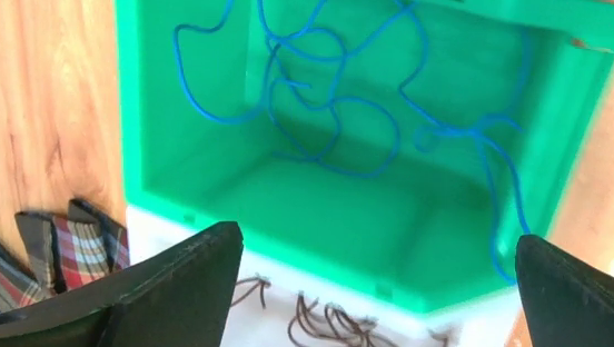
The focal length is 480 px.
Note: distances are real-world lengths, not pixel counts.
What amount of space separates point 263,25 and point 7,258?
327 millimetres

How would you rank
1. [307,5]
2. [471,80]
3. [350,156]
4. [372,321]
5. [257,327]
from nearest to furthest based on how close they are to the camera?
[471,80] < [307,5] < [350,156] < [372,321] < [257,327]

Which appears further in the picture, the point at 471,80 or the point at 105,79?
the point at 105,79

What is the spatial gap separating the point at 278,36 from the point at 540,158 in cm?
14.2

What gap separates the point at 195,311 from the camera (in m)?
0.12

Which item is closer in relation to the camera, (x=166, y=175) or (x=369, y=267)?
(x=369, y=267)

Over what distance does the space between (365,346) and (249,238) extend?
0.14 m

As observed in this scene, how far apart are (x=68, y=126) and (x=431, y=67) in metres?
0.25

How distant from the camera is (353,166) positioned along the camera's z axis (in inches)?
10.05

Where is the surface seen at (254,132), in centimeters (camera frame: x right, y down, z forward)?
(-2.7, -2.2, 26.7)

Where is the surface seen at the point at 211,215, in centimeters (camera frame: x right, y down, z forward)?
(-3.9, 1.8, 20.9)

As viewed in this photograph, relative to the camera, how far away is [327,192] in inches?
9.25

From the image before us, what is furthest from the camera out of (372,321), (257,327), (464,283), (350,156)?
(257,327)

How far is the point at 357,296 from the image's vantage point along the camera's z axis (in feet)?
0.62

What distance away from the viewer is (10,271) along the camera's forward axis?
42.6cm

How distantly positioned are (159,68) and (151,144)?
32 mm

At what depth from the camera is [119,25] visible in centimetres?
19.2

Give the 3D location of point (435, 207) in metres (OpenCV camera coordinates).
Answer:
(0.064, 0.017, 0.233)

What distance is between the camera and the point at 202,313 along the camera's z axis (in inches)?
4.94

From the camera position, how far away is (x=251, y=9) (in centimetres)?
24.6

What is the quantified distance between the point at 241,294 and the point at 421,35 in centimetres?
20.3

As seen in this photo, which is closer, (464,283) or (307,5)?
(464,283)

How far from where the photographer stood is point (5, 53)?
13.64 inches
